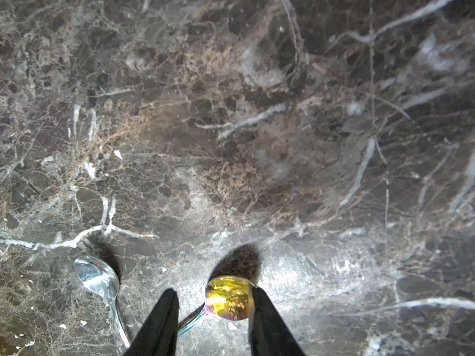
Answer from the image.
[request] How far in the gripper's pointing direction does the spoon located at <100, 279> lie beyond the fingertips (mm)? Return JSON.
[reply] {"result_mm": 60}
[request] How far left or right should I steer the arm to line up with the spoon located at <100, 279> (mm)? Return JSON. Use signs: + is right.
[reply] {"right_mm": -99}
